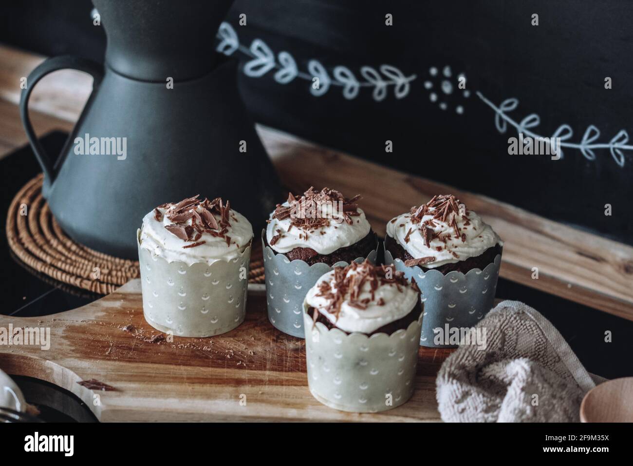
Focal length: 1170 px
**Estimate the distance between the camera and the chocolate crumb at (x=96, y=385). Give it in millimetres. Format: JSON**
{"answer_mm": 679}

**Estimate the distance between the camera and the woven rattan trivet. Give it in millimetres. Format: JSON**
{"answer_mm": 825}

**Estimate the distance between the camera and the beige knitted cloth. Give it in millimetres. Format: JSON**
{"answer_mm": 670}

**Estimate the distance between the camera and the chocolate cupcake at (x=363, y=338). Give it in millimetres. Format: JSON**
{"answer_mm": 641}

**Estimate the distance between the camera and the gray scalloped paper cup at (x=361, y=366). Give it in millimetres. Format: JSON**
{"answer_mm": 652}

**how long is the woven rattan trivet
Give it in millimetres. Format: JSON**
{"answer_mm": 184}

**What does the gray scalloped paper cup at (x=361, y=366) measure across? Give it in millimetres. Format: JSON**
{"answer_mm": 60}

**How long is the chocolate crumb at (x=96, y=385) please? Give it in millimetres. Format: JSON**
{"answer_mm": 22}

